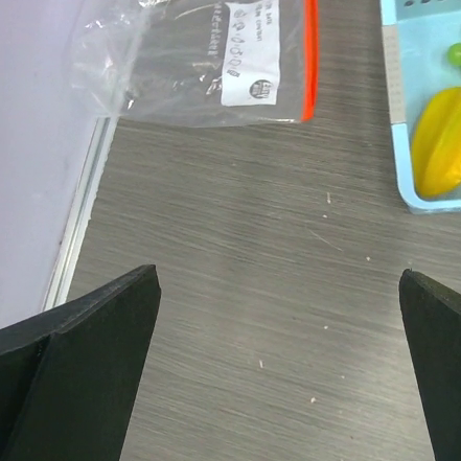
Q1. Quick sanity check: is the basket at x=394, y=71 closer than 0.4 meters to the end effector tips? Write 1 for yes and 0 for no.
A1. 1

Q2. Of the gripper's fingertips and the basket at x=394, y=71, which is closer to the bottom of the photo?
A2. the gripper's fingertips

